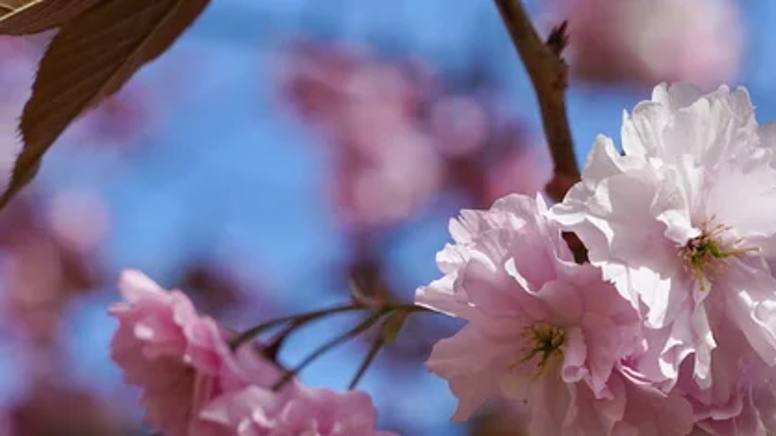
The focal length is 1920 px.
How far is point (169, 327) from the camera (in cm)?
36.9
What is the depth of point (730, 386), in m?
0.313
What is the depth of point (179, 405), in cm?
37.1
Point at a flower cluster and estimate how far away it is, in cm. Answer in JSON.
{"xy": [747, 362], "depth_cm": 31.5}
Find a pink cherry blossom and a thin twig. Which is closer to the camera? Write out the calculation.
Pink cherry blossom: at (544, 342), depth ≈ 31.6 cm
Thin twig: at (290, 320), depth ≈ 37.1 cm
Compare the depths: 31.6 < 37.1
Closer: pink cherry blossom
